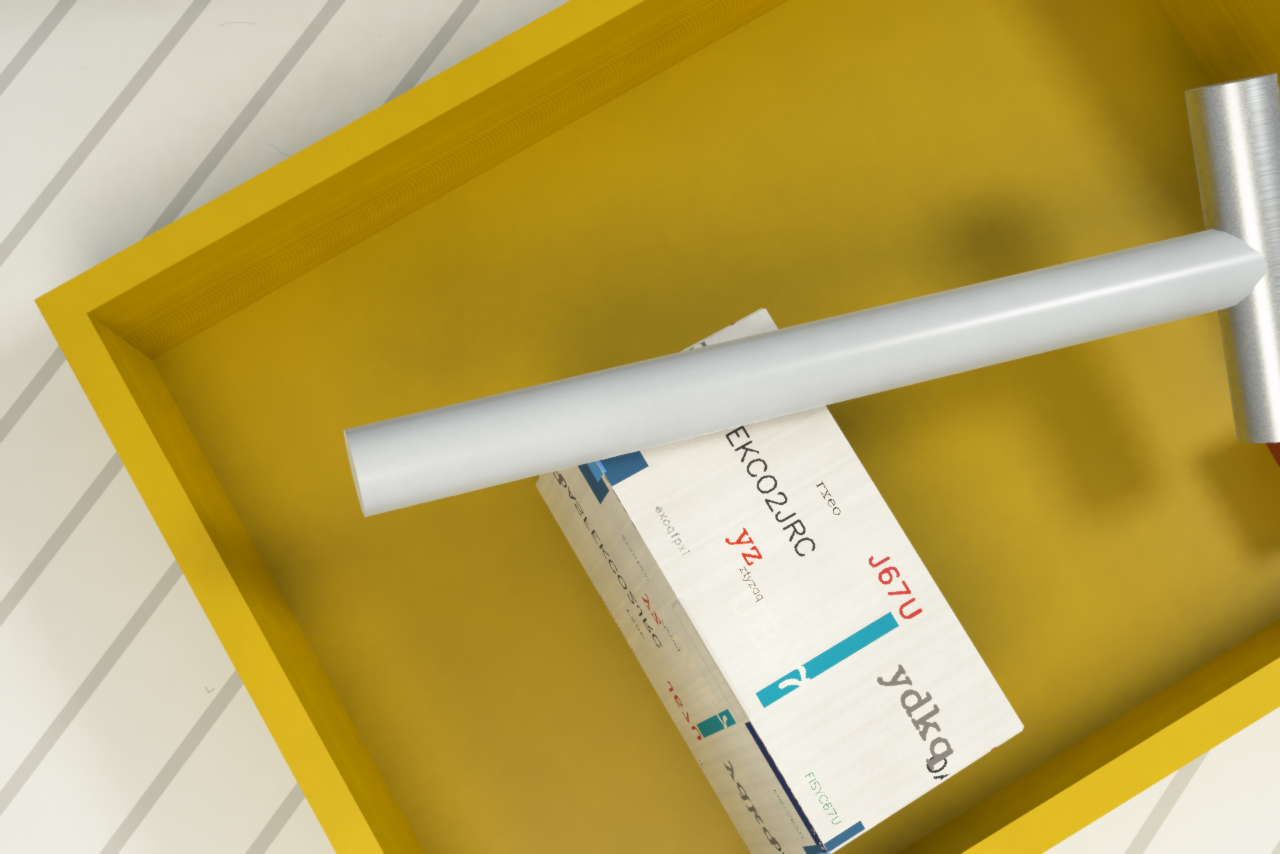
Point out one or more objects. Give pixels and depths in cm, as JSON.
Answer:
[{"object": "hammer", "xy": [891, 340], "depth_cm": 50.0}]

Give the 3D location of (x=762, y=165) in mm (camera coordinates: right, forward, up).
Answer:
(44, 622, 93)

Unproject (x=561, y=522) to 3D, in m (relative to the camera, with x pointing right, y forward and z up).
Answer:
(-0.026, 0.582, -0.032)

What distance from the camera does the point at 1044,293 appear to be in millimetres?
511

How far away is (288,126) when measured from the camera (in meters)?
0.63

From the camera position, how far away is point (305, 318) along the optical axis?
61.4 centimetres

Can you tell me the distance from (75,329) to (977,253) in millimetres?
306

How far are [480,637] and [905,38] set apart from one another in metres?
0.26

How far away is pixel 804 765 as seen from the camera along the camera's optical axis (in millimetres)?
488

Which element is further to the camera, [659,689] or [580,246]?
[580,246]

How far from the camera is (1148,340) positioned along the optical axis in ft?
2.00

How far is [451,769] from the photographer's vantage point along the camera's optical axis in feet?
1.93

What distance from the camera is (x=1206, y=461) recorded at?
60.4cm

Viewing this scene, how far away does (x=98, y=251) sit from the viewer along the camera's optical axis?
0.62 meters

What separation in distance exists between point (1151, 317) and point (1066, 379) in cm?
8.8

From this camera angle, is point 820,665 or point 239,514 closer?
point 820,665

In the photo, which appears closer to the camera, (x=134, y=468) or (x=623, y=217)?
(x=134, y=468)

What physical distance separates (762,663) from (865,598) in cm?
3.6
